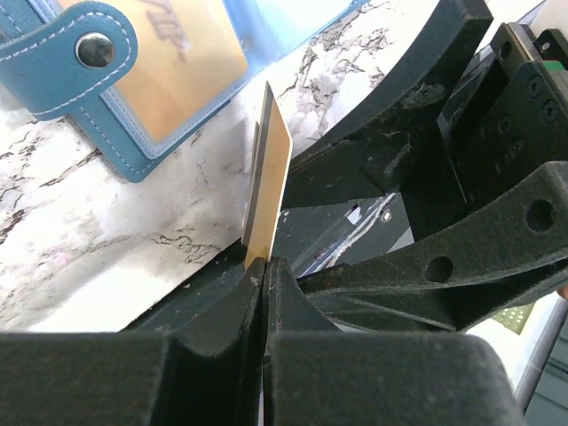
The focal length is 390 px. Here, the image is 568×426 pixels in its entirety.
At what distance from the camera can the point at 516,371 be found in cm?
207.4

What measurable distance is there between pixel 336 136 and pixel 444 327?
90 mm

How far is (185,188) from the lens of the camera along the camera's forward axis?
0.176 m

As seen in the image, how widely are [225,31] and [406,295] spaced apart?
0.420ft

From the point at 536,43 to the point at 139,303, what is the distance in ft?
0.611

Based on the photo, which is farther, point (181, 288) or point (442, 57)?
point (181, 288)

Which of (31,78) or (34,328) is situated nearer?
(31,78)

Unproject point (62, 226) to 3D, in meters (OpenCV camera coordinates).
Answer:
(-0.082, 0.005, 0.142)

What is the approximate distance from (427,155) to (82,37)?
0.464 ft

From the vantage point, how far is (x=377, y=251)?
0.343 meters

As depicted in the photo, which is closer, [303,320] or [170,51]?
[303,320]

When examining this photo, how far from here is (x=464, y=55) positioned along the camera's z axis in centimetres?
13.6

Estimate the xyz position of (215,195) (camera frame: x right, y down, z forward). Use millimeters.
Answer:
(-34, -8, 190)

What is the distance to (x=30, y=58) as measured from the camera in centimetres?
9.9

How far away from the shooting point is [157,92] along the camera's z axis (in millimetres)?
143

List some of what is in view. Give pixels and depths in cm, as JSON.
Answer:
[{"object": "card holder", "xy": [50, 62], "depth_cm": 10.1}]

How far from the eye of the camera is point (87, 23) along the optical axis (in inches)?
3.95

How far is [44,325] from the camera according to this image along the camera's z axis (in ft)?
0.485
